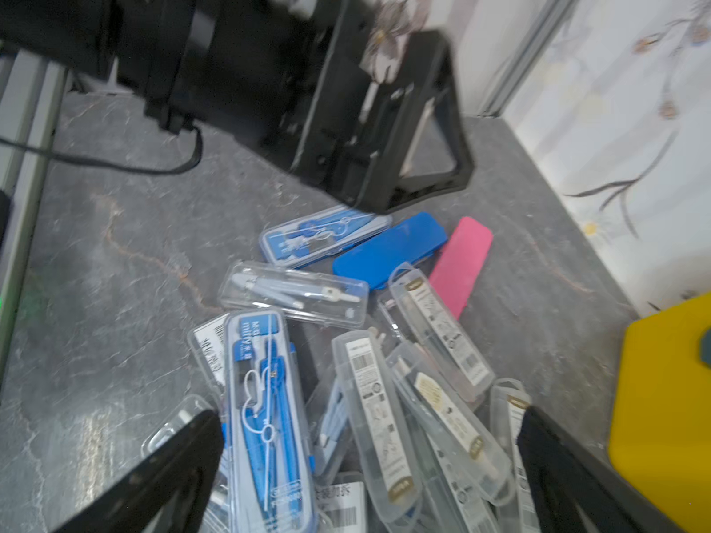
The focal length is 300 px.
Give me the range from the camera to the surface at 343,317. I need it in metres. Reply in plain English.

The distance from the camera to the surface at 343,317 is 0.302 m.

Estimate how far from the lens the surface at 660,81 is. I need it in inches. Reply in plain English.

The surface at 660,81 has a depth from the camera of 16.1 in.

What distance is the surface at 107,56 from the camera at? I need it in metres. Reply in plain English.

The camera is separated from the surface at 107,56 by 0.098 m.

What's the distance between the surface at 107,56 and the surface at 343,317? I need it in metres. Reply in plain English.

The surface at 343,317 lies at a distance from the surface at 107,56 of about 0.242 m.

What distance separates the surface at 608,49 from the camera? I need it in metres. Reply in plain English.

Relative to the camera, the surface at 608,49 sits at a depth of 0.459 m.

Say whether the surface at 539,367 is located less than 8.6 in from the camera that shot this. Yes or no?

No

